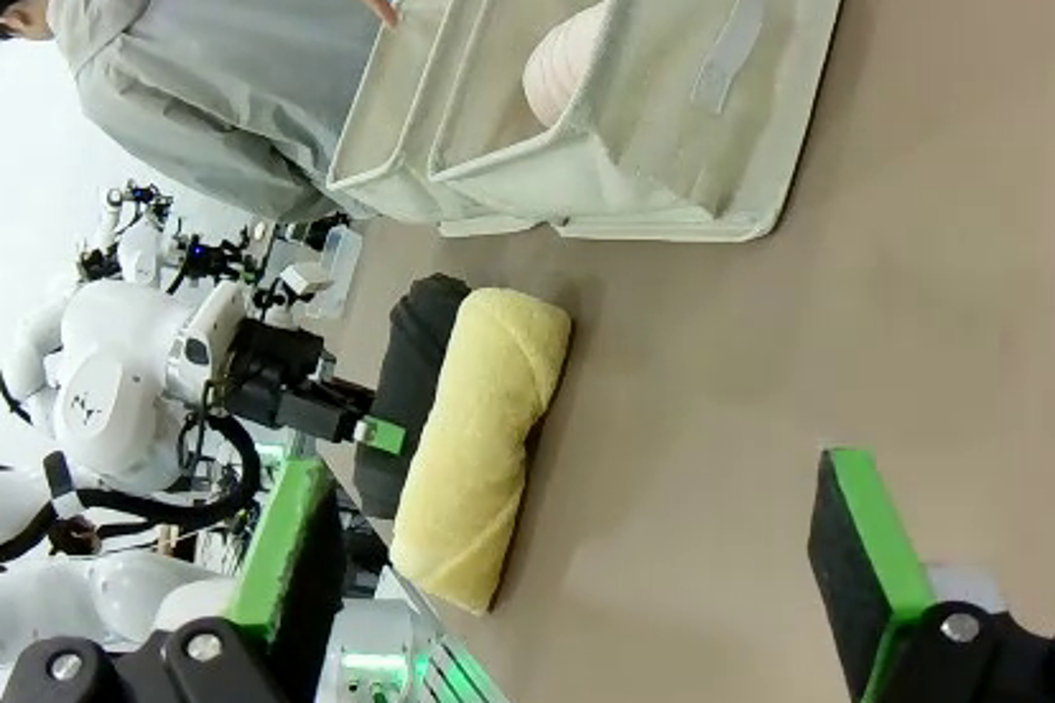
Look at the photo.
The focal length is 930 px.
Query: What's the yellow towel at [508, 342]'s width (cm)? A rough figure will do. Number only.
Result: 7
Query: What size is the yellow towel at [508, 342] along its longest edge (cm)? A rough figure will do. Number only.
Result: 21
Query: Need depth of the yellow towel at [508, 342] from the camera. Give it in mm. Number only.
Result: 607
